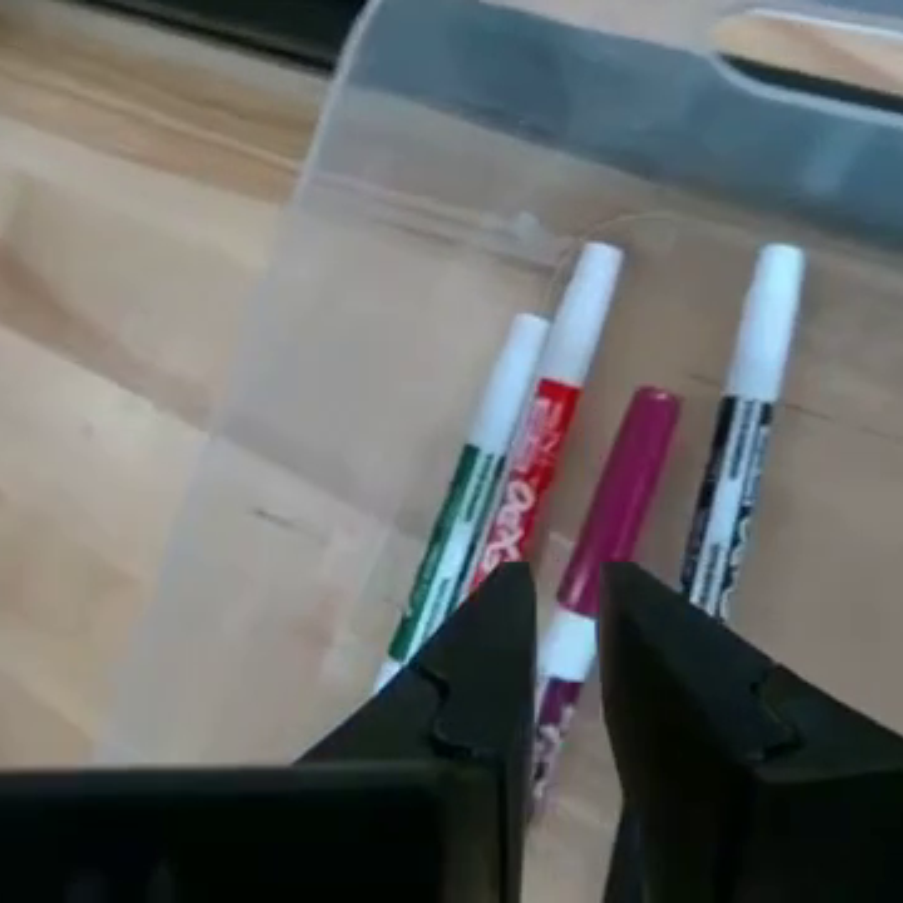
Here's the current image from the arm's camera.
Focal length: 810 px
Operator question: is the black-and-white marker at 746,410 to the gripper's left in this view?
no
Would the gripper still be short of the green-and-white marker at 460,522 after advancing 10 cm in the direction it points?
no
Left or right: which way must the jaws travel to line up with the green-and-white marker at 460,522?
Left, that's it.
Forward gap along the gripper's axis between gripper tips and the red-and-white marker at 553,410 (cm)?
Roughly 6.3 cm.
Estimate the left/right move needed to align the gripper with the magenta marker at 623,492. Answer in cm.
Looks like 1.4 cm right.
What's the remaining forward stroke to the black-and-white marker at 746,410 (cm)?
That'd be 5.3 cm.
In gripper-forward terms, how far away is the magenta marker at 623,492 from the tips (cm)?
That'd be 5.1 cm.
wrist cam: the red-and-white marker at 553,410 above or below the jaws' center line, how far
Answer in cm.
About 0.5 cm up.
